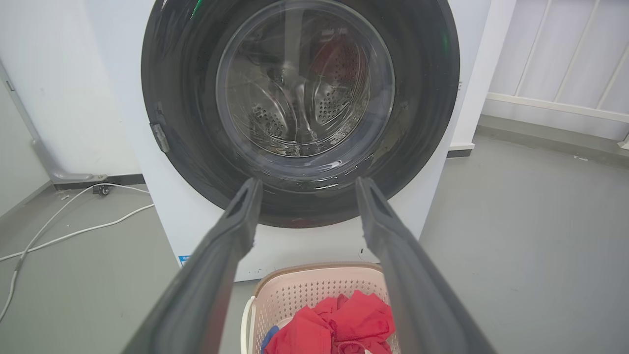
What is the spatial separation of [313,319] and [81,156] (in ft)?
3.766

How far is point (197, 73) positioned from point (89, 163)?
1009 millimetres

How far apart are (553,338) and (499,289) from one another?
0.144m

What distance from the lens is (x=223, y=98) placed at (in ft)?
1.348

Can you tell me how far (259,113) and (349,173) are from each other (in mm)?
209

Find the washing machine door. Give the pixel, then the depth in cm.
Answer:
(177,123), 37.4 cm

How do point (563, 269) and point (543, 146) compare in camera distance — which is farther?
point (543, 146)

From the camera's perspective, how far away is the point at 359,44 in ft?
1.313

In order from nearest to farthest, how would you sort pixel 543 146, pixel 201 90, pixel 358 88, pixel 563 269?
1. pixel 201 90
2. pixel 358 88
3. pixel 563 269
4. pixel 543 146

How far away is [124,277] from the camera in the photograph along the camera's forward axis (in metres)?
0.673

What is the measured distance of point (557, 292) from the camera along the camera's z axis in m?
0.626

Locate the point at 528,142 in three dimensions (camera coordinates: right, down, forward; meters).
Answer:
(1.348, -0.183, 1.473)

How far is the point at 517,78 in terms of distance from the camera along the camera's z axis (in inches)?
60.75

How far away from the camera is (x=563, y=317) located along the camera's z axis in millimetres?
564

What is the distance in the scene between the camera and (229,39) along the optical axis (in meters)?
0.364

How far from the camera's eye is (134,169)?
1.046 m

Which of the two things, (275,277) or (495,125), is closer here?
(275,277)

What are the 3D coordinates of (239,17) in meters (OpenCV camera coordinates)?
(-0.108, -0.223, 0.344)
